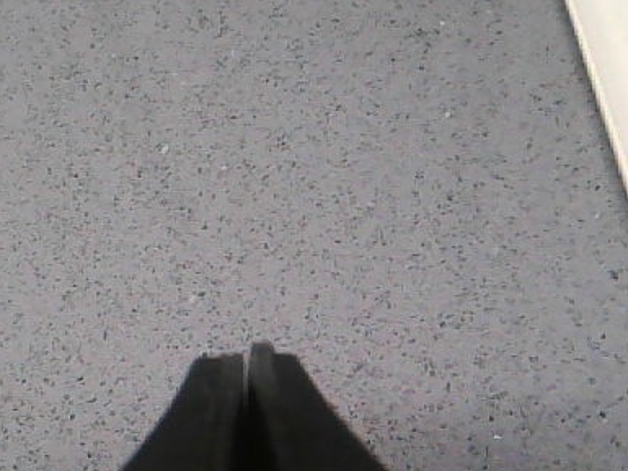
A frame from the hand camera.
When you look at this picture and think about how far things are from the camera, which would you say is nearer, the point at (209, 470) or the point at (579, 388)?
The point at (209, 470).
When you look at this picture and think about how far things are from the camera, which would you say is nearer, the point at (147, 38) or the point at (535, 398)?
The point at (535, 398).
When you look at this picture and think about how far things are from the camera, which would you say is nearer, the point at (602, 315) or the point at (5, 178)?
The point at (602, 315).
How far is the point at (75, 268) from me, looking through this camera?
382 mm.
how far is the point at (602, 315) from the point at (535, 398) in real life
46 mm.
